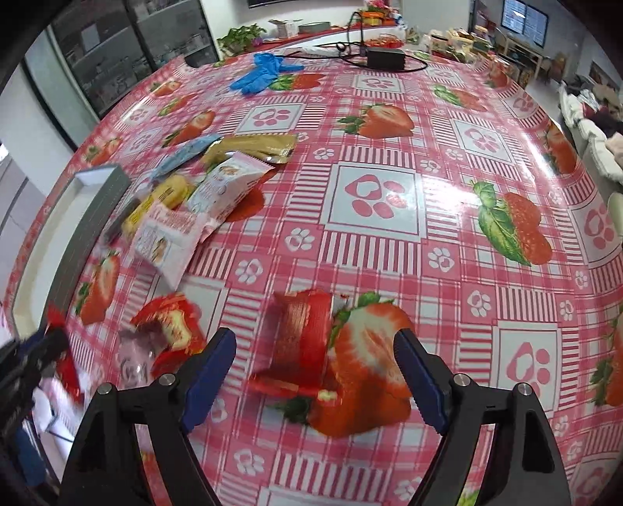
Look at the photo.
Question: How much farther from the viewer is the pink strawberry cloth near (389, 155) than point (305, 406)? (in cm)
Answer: About 7.2cm

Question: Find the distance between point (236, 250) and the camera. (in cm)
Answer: About 16.3cm

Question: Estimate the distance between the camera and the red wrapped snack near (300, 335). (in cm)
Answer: About 13.3cm

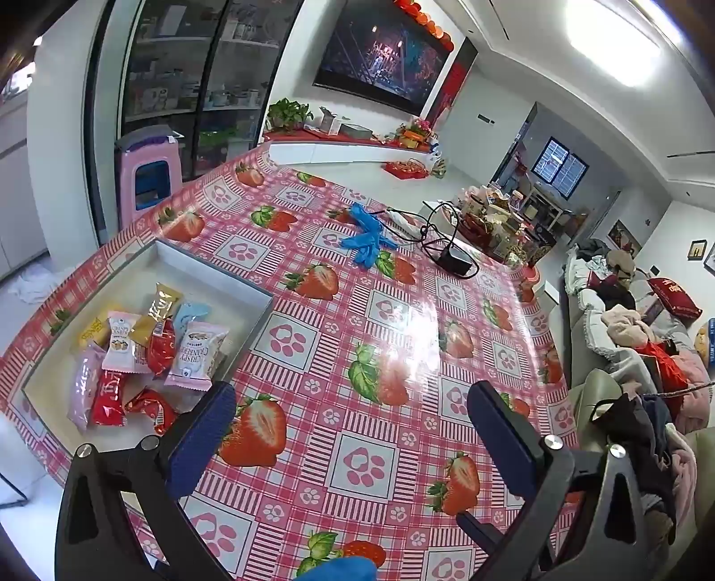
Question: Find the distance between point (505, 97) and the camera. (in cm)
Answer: About 324.5cm

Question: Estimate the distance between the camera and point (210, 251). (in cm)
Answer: About 37.7cm

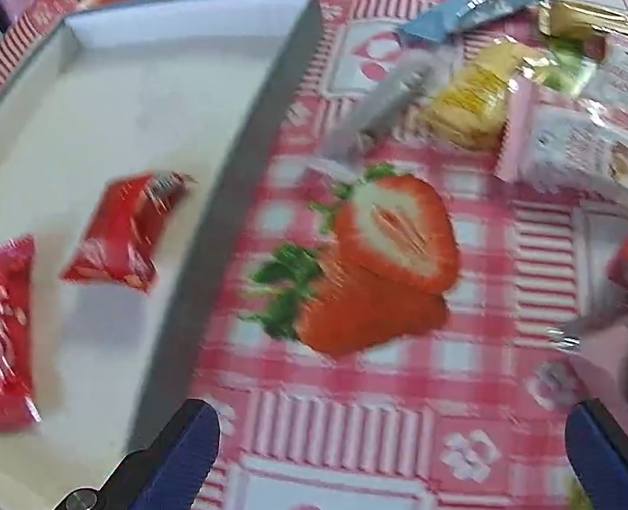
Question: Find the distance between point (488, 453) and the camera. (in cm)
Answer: About 13.8cm

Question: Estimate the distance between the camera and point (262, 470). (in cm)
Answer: About 15.1cm

